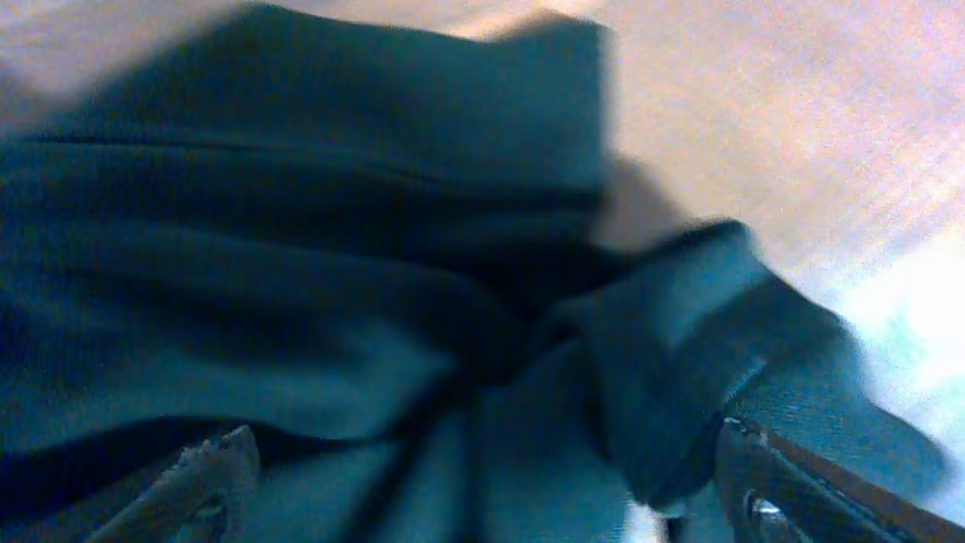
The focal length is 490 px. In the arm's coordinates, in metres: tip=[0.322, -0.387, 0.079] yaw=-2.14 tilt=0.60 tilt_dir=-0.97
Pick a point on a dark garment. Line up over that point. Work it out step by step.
Dark garment: pixel (303, 266)
Going straight down, the gripper lands at: (423, 385)
Gap right in the image ≈ -0.042 m
Gap up in the image ≈ 0.041 m
Image right, in the arm's axes = (cos(yaw), sin(yaw)) = (cos(-2.14), sin(-2.14)) = (-0.539, -0.842)
Image up, in the arm's axes = (-sin(yaw), cos(yaw)) = (0.842, -0.539)
Move = gap right × image right + gap up × image up = -0.042 × (-0.539, -0.842) + 0.041 × (0.842, -0.539) = (0.057, 0.013) m
Goal = tip + move = (0.322, -0.387) + (0.057, 0.013) = (0.379, -0.374) m
Distance to move = √(0.057² + 0.013²) = 0.058 m
Lined up already (within 0.02 m)? 0.058 ≥ 0.02, so no
